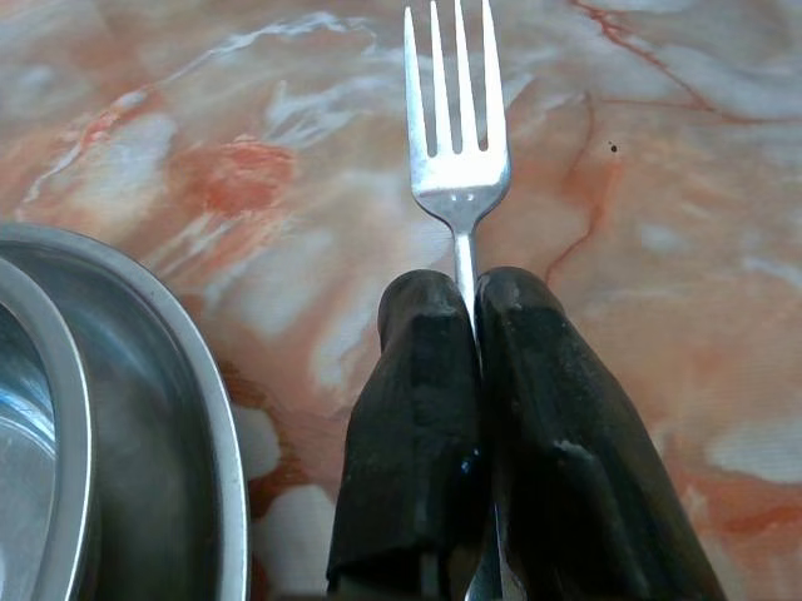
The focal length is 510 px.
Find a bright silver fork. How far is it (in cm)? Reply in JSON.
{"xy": [458, 187], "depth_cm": 12.1}
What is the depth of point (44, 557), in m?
0.075
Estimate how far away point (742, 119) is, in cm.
18.3
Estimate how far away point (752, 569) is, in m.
0.107
